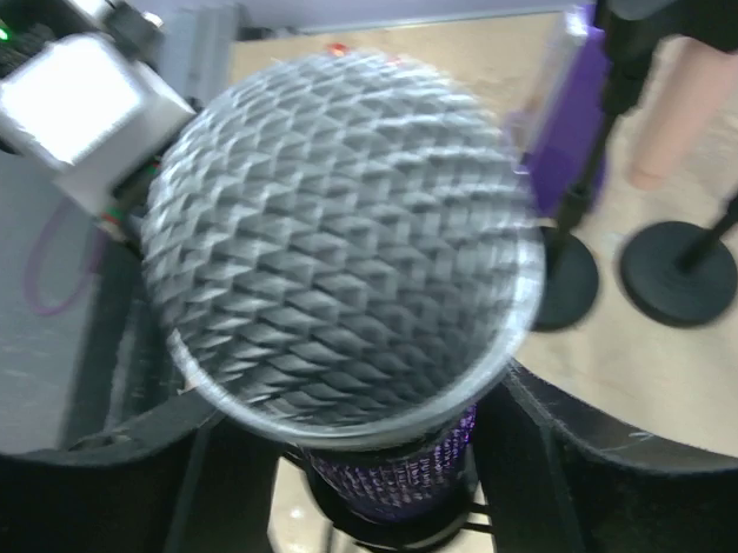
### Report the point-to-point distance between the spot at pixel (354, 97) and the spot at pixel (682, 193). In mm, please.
About 566 mm

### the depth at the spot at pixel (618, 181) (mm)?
About 536 mm

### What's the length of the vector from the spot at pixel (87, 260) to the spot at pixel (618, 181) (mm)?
About 571 mm

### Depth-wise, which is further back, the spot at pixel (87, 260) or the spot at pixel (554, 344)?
The spot at pixel (87, 260)

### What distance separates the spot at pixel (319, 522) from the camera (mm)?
About 417 mm

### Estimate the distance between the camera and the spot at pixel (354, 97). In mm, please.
About 66 mm

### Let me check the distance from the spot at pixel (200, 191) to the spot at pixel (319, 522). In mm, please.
About 412 mm

